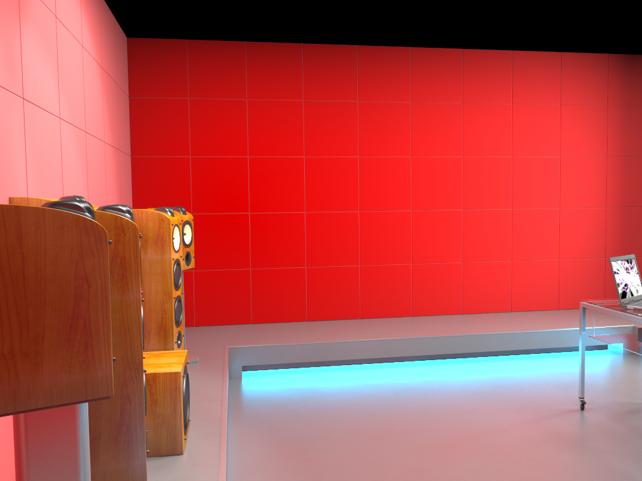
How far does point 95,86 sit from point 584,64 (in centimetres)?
444

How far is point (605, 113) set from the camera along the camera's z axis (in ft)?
17.9

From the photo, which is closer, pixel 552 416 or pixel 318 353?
pixel 552 416

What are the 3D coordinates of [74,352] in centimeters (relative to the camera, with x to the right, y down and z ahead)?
(-50, 23, 113)

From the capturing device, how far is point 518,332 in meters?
4.55

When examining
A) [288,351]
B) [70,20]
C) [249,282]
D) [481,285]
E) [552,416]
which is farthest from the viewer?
[481,285]

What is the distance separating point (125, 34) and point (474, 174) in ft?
11.0

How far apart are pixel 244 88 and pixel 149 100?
814 mm

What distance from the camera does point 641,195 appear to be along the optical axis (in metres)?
5.56

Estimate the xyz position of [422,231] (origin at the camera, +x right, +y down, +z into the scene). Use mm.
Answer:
(955, -85, 5210)

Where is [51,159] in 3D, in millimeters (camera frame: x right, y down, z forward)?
(-1279, -386, 2640)

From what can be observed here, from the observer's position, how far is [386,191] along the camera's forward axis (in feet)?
16.8

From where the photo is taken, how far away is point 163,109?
15.7 feet

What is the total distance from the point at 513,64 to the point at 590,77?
812 millimetres

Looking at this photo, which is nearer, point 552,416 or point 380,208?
point 552,416

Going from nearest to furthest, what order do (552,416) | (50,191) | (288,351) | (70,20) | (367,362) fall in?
(50,191), (70,20), (552,416), (288,351), (367,362)

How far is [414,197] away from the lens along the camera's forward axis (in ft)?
17.0

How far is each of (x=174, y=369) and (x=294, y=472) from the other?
33.2 inches

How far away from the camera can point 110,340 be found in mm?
1160

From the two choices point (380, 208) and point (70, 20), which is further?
point (380, 208)

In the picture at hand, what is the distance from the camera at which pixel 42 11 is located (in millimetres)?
2564

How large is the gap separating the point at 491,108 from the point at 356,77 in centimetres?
133

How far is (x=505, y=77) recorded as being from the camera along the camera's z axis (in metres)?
5.26
